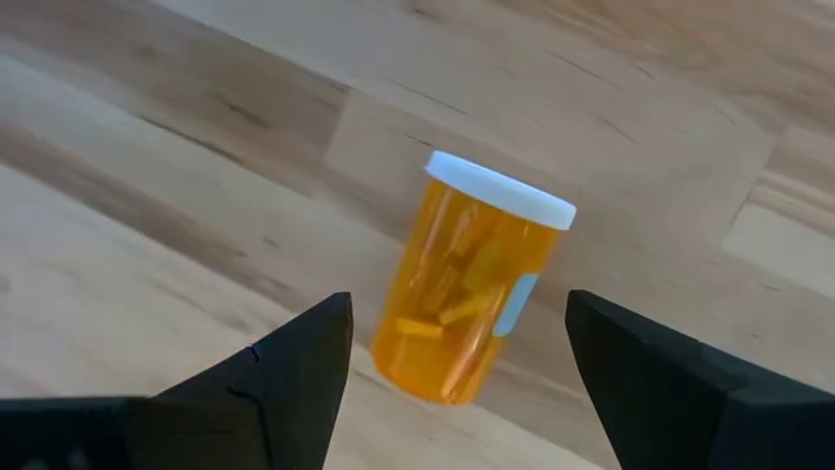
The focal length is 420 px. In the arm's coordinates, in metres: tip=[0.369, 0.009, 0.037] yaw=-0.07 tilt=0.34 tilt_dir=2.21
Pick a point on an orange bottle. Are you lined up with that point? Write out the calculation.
Orange bottle: at (474, 293)
Where the gripper would land: (471, 296)
Offset right in the picture ≈ 0.001 m
Offset up in the picture ≈ 0.000 m
Picture right, in the arm's axes = (cos(yaw), sin(yaw)) = (cos(-0.07), sin(-0.07)) = (0.998, -0.070)
Picture up, in the arm's axes = (-sin(yaw), cos(yaw)) = (0.070, 0.998)
Move = offset right · picture right + offset up · picture up = 0.001 · (0.998, -0.070) + 0.000 · (0.070, 0.998) = (0.001, 0.000) m
Target = tip + move = (0.369, 0.009) + (0.001, 0.000) = (0.370, 0.009) m
Distance to move = √(0.001² + 0.000²) = 0.001 m
Lined up (within 0.02 m)? 0.001 < 0.02, so yes
